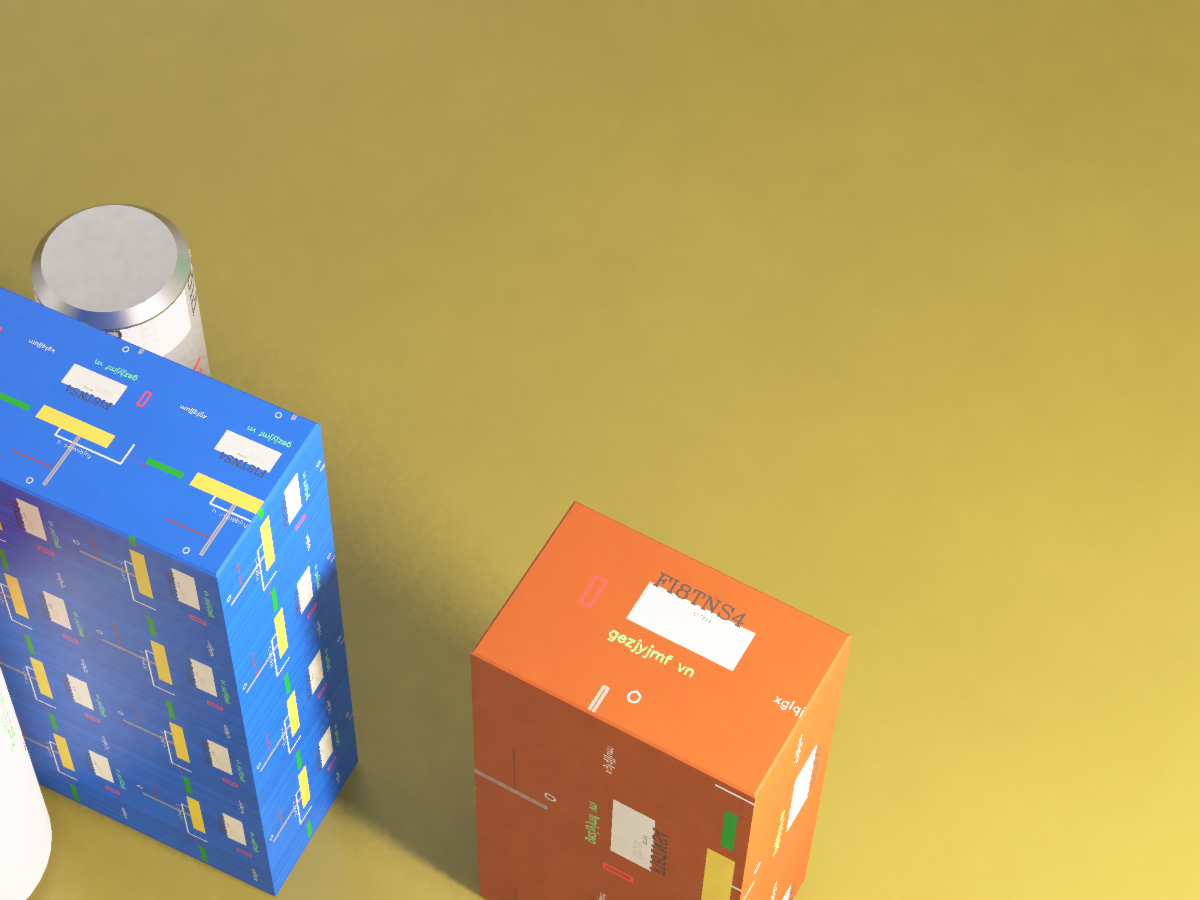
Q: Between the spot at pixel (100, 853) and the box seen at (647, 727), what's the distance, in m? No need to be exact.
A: 0.25 meters
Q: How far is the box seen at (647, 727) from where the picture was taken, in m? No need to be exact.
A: 0.78 meters
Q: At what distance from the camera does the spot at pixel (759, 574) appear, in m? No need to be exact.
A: 1.01 meters
